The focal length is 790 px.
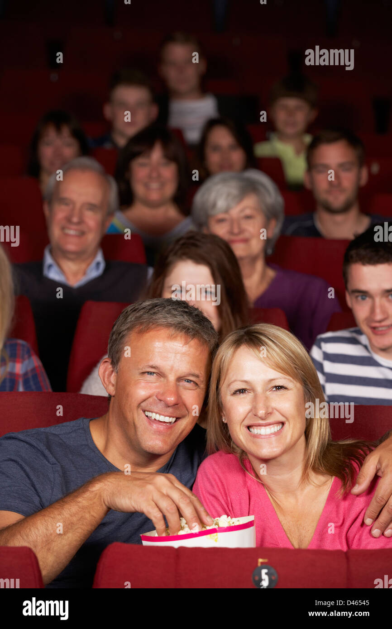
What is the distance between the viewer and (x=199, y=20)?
3.78 meters

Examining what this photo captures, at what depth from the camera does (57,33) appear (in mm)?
3621

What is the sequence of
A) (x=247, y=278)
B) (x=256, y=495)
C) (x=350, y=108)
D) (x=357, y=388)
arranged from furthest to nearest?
(x=350, y=108)
(x=247, y=278)
(x=357, y=388)
(x=256, y=495)

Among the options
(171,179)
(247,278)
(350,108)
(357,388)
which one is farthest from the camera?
(350,108)

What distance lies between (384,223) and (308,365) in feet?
2.89

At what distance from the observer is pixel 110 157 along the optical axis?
271 cm

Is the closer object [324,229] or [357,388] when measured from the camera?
[357,388]

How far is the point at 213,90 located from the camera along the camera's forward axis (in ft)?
10.6

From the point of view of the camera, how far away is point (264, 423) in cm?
103

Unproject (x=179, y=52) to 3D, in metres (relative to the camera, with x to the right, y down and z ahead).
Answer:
(-0.06, -0.99, 2.98)

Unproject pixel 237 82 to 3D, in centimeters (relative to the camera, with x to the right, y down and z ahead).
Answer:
(18, -99, 336)

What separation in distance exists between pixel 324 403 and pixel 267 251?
965 mm

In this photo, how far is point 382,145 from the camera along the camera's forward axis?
9.64ft

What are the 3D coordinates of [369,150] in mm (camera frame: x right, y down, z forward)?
(639, -602, 2914)

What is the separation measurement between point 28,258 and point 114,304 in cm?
64

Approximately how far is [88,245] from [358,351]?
74 centimetres

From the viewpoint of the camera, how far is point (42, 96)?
3.17 metres

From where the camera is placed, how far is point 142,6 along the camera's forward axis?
149 inches

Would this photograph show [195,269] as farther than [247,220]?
No

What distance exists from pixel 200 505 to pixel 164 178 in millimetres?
1549

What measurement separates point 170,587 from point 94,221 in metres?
1.32

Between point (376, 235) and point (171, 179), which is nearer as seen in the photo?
point (376, 235)

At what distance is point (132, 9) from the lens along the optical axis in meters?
3.76
